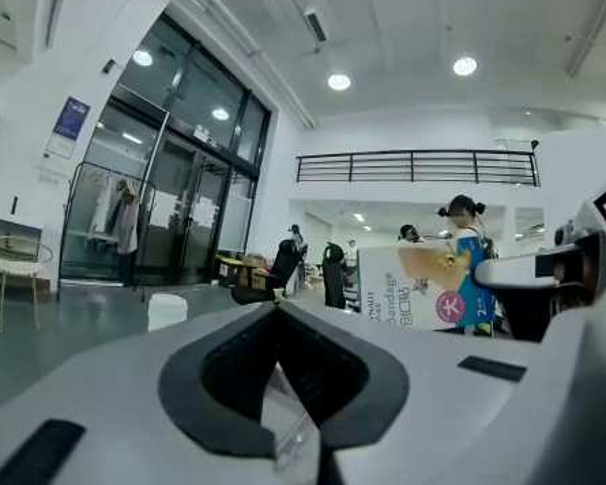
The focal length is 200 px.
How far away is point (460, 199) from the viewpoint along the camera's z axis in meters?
1.348

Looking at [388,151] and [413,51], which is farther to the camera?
[388,151]

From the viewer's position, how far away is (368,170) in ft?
15.316

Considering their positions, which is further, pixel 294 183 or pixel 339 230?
pixel 339 230

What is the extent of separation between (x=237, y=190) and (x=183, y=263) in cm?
187.6

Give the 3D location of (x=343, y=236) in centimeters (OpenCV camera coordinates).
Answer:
(130.3, -17.7, 660.0)

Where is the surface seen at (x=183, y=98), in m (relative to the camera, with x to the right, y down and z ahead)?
(-1.902, -2.270, 2.430)

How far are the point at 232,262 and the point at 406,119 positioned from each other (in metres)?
5.292

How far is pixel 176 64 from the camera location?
6.904 feet

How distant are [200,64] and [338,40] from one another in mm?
2753

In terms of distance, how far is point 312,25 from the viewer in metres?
2.166

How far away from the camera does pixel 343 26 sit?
2550 millimetres

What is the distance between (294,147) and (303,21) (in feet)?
10.337

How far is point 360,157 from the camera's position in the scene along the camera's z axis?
4.770m

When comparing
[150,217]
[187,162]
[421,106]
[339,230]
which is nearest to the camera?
[150,217]

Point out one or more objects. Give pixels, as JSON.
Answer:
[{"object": "bandage box", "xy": [433, 285]}]

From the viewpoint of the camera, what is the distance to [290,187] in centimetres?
535.2

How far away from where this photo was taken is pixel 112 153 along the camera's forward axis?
172.9 cm
